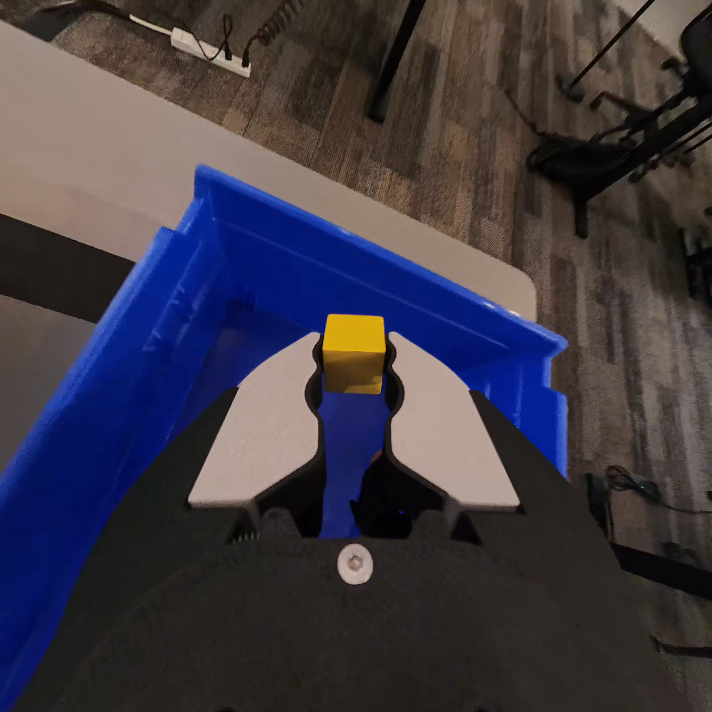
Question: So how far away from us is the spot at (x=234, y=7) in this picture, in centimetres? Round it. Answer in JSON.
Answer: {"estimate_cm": 122}

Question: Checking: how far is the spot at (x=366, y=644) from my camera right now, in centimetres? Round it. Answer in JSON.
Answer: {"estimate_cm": 4}

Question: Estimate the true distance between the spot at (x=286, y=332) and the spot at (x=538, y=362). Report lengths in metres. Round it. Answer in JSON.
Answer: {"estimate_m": 0.17}

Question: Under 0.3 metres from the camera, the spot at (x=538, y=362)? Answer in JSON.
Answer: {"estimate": true}

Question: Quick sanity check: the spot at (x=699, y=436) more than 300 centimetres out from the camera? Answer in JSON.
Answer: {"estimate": false}

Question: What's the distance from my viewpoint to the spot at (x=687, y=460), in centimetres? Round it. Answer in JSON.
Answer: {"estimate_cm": 154}

